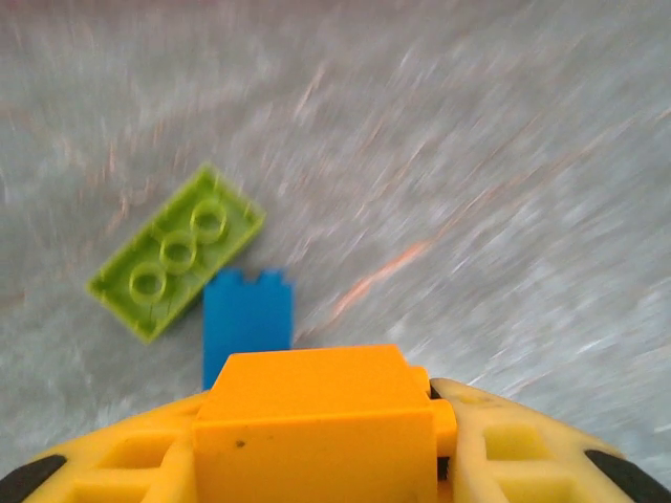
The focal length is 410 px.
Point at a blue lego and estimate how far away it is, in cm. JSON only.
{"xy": [247, 313], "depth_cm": 15.0}
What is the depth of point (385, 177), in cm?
19.5
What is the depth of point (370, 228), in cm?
19.2
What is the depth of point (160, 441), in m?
0.067
